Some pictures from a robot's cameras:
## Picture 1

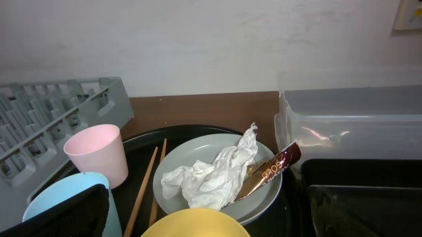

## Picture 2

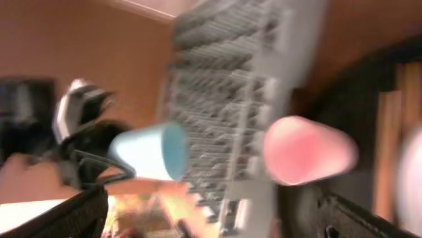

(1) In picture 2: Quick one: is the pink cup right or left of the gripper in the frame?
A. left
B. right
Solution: B
